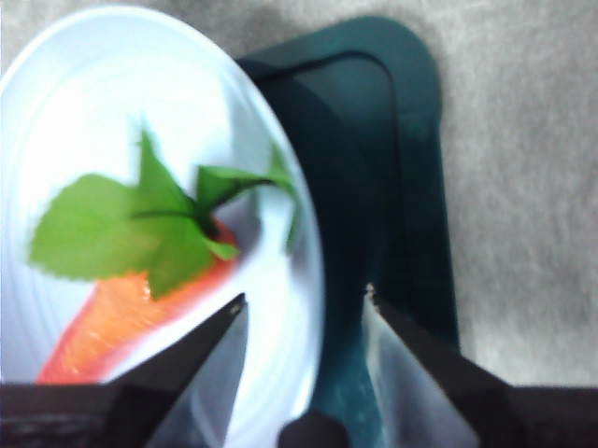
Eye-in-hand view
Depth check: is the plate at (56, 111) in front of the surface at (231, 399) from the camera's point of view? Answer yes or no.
no
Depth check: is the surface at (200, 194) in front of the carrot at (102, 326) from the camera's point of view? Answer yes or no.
yes
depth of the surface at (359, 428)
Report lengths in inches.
5.8 inches from the camera.
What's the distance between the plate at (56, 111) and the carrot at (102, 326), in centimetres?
Roughly 10.1 centimetres in a straight line.
